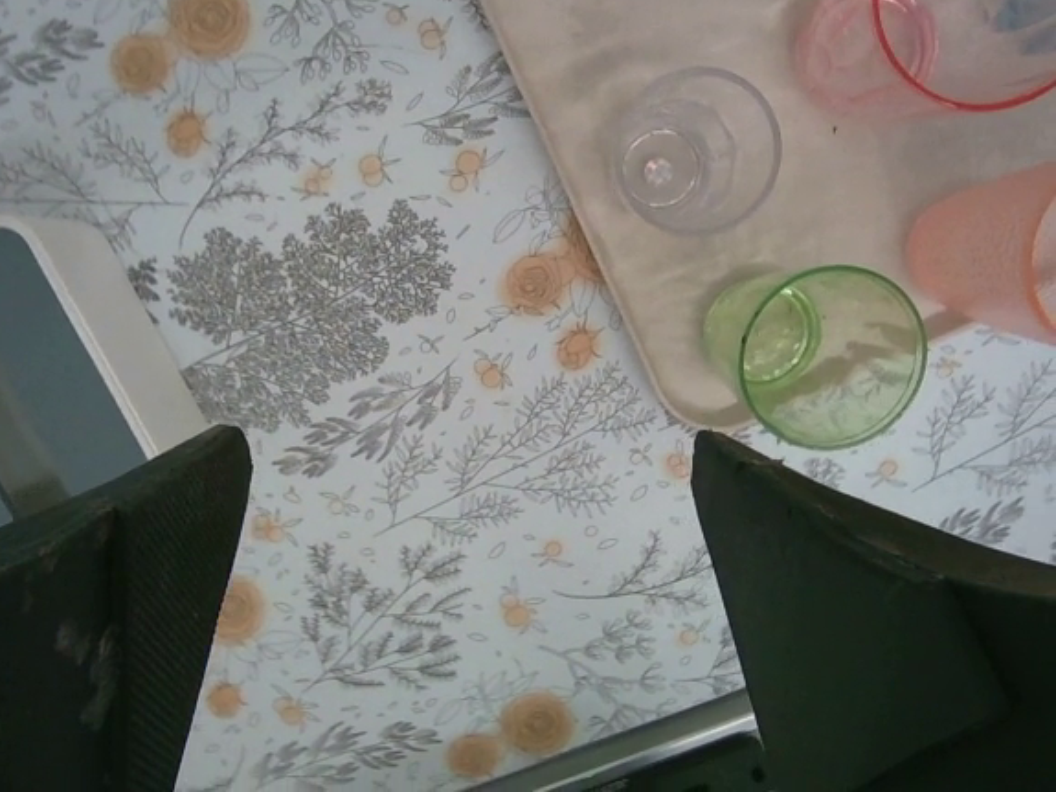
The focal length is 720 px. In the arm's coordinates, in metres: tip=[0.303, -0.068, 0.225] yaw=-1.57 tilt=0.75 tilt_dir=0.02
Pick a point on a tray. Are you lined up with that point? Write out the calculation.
Tray: pixel (588, 21)
Spot straight below the gripper: (484, 338)
Error right in the picture ~ 0.050 m
Error up in the picture ~ 0.150 m
Picture right, in the arm's axes = (cos(yaw), sin(yaw)) = (cos(-1.57), sin(-1.57)) = (0.001, -1.000)
Picture up, in the arm's axes = (-sin(yaw), cos(yaw)) = (1.000, 0.001)
Move = error right * picture right + error up * picture up = 0.050 * (0.001, -1.000) + 0.150 * (1.000, 0.001) = (0.150, -0.050) m
Goal = tip + move = (0.303, -0.068) + (0.150, -0.050) = (0.453, -0.118) m
Distance to move = sqrt(0.150**2 + (-0.050)**2) = 0.158 m
Lined up (within 0.02 m)? 0.158 >= 0.02, so no
